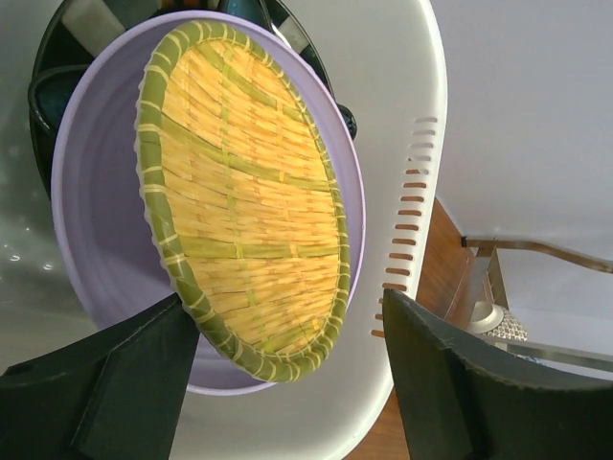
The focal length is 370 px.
How far back from the lens is point (x=110, y=69)? I need it in cm. Answer in JSON. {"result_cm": 14.5}
How far away from the viewer does the lavender plate at (x=96, y=230) sit? I need it in cm. Answer in JSON. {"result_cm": 14.6}
Give me the range from the camera to the black-rimmed plate at (x=48, y=96). I need it in cm. Answer in JSON. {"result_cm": 15.7}
Of the two, point (x=117, y=60) and point (x=524, y=74), which is closest to the camera? Answer in JSON. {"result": "point (x=117, y=60)"}
Tell me: point (x=270, y=71) or point (x=514, y=235), which is nearer the camera? Answer in JSON. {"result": "point (x=270, y=71)"}
Please report the distance between the lens and point (x=538, y=212). I need it in cm. Answer in JSON. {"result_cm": 63.4}
If I'm looking through this camera, how far away is point (x=492, y=336)? I need it in cm. Answer in JSON. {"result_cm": 55.5}
distance from the black-rimmed plate at (x=48, y=96) to the lavender plate at (x=96, y=230)? I need it in cm. Answer in JSON. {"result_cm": 6.4}
